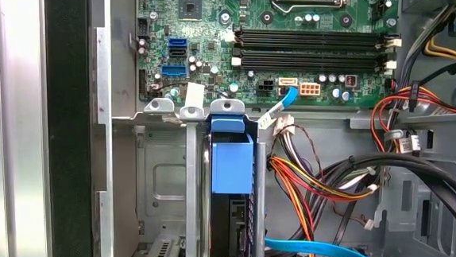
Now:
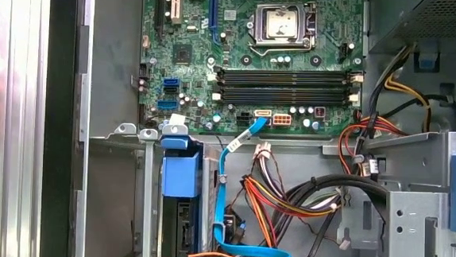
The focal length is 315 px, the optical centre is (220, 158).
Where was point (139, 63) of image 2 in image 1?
[136, 18]
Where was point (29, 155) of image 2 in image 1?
out of view
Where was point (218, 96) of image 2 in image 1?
[238, 61]
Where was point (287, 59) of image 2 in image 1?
[316, 17]
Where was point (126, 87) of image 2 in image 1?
[125, 48]
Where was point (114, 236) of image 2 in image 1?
[123, 232]
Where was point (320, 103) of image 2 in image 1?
[351, 71]
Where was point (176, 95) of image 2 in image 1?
[184, 58]
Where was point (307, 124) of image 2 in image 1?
[336, 94]
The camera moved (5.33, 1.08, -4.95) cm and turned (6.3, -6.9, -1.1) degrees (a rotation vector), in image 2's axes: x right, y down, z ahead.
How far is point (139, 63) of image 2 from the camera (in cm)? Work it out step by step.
Match in image 1: (136, 18)
Lens distortion: small
With the camera's turn undone = (136, 18) rotated by (-6.3, 6.9, 1.1) degrees = (180, 59)
Disparity in x = 180 - 139 = 41 px
Pixels from centre = 180 - 220 = -40 px
Depth = (focal length · move right - pixels from centre · move ahead) / disparity = (315 · 5.33 - (-40) · (-4.95)) / 41 = (1678.95 - 198) / 41 = 1480.95 / 41 = 36.1 cm
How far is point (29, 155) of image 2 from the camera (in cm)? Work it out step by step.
Match in image 1: out of view, so can't triangulate
Depth ≈ 38.9 cm
